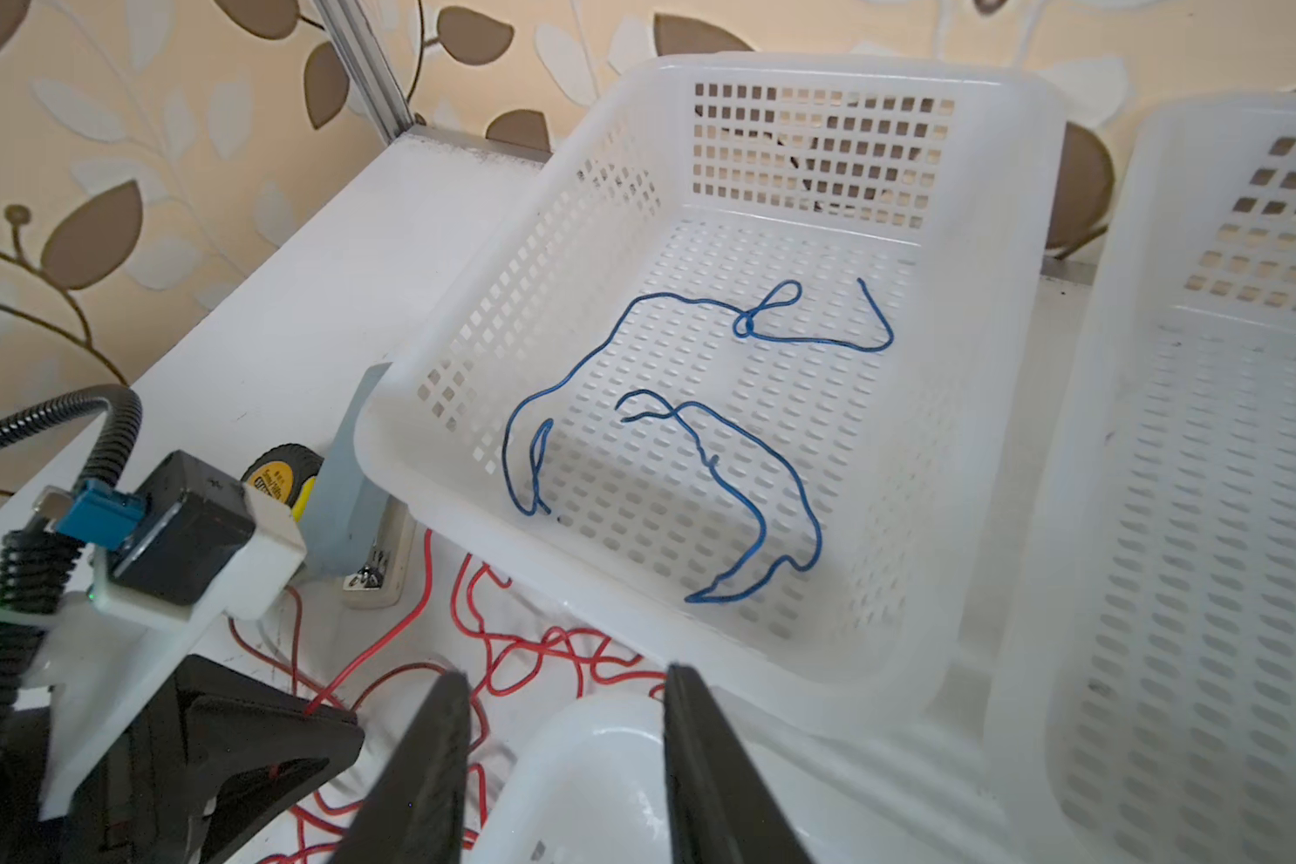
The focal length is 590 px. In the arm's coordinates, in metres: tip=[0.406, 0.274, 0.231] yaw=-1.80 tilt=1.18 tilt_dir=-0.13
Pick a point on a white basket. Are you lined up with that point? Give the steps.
White basket: pixel (686, 199)
Where the gripper would land if it went straight down: (671, 824)
Offset right in the picture ≈ 0.061 m
Offset up in the picture ≈ 0.378 m
Picture right, in the arm's axes = (cos(yaw), sin(yaw)) = (cos(-1.80), sin(-1.80)) = (-0.227, -0.974)
Picture up, in the arm's axes = (-sin(yaw), cos(yaw)) = (0.974, -0.227)
Move = offset right × picture right + offset up × picture up = 0.061 × (-0.227, -0.974) + 0.378 × (0.974, -0.227) = (0.354, -0.145) m
New position = tip + move = (0.406, 0.274) + (0.354, -0.145) = (0.760, 0.129) m
Distance to move = √(0.354² + (-0.145)²) = 0.383 m
Lined up (within 0.02 m)? 0.383 ≥ 0.02, so no
